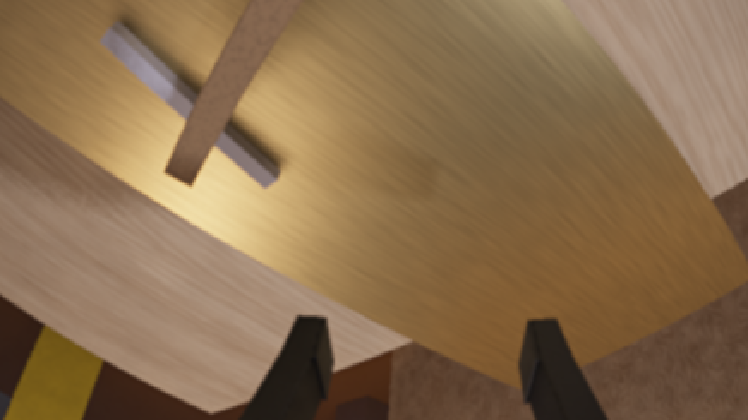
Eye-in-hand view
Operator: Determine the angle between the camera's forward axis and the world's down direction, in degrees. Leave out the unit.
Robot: 45
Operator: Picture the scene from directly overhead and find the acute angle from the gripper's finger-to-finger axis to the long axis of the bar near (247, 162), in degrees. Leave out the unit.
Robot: 54
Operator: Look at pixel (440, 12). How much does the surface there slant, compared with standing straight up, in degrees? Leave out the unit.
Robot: 90
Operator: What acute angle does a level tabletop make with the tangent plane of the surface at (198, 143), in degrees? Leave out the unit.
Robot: 0
